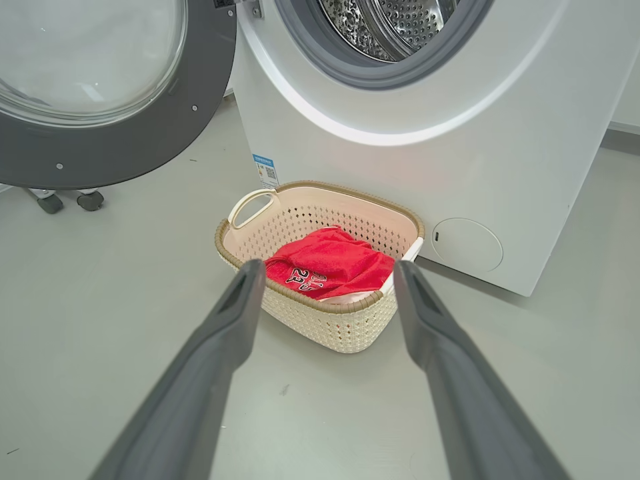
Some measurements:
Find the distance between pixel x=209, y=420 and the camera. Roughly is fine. 3 in.
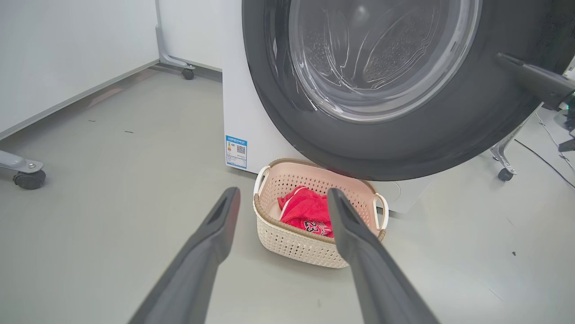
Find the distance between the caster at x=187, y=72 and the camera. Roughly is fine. 43 in.
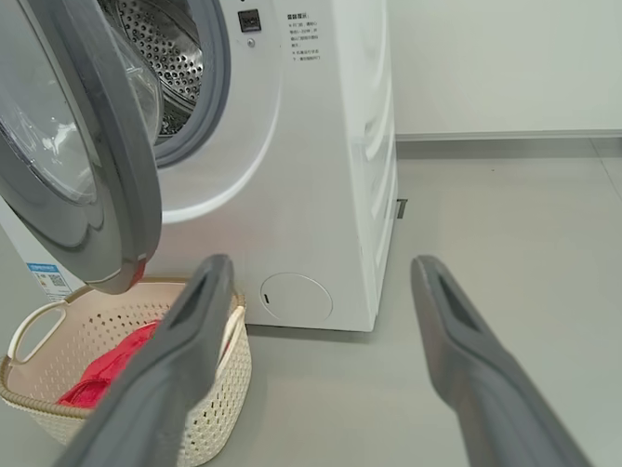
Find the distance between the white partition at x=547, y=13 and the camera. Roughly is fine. 36 in.
